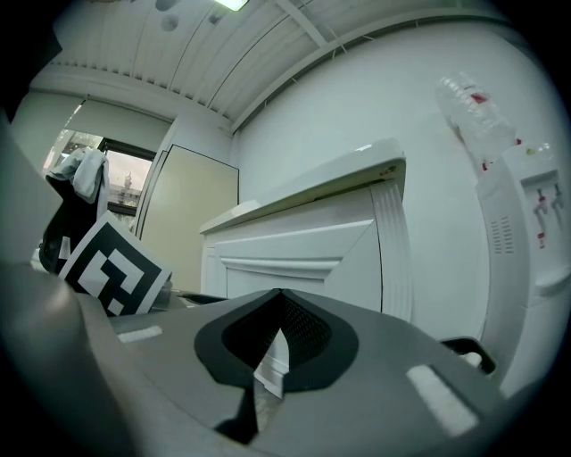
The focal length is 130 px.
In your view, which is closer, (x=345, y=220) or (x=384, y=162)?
(x=384, y=162)

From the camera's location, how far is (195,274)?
3.376 ft

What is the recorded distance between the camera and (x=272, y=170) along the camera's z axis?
4.020 ft

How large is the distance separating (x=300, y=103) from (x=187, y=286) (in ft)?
6.839

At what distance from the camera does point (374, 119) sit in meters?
0.631

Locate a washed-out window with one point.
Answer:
(126, 192)

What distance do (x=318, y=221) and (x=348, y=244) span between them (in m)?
0.087

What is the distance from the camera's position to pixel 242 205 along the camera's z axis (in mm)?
447

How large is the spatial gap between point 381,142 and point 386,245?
179 mm

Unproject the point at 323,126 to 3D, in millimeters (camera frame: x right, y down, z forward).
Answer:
(294, -785, 898)

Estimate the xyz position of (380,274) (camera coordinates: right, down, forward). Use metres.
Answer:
(0.163, 0.084, 0.198)

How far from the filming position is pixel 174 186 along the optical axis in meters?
1.075

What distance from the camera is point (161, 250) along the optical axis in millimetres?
877

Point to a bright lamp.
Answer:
[230,4]

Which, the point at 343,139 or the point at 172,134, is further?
the point at 172,134

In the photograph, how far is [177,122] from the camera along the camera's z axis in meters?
1.413

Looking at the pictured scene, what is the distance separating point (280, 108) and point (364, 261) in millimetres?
1919

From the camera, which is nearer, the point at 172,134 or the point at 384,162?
the point at 384,162

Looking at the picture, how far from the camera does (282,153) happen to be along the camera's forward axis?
1171 millimetres
